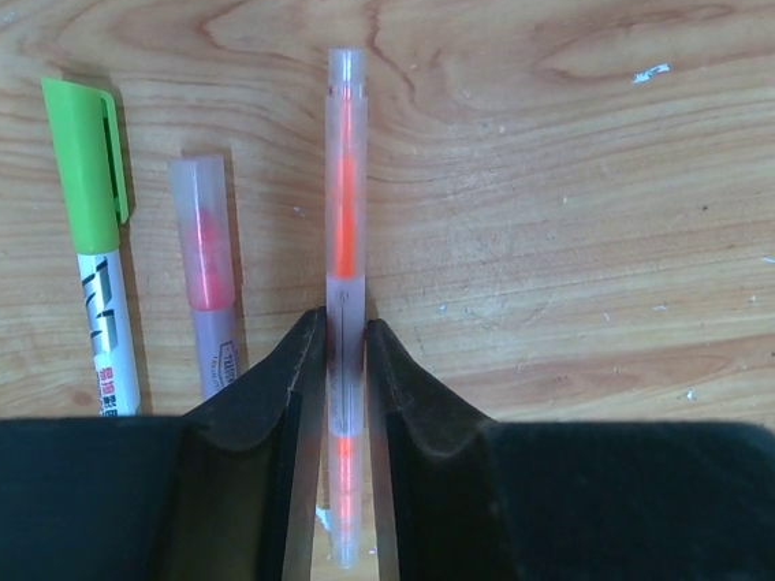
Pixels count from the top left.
In standard image pixel coordinates, would the check x(the orange pen at (346, 171)) > x(the red pen at (208, 274)) pass?

yes

In the camera's image, would moving the orange pen at (346, 171) straight to the right head it toward the red pen at (208, 274)?

no

